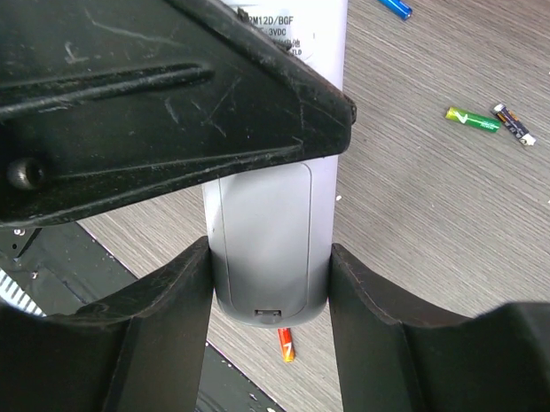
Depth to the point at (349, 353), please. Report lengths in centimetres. In camera coordinates, the point at (349, 353) has a depth of 9.5 cm.
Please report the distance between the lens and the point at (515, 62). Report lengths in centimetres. From where the picture was taken, the point at (515, 62) is about 29.1 cm away.
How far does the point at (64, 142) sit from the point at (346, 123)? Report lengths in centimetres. The point at (64, 142) lies at a distance from the point at (346, 123) of about 6.4 cm.
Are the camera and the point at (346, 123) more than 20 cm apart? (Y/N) N
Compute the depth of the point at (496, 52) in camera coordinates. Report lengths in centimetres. The picture puts the point at (496, 52) at a depth of 29.5 cm.
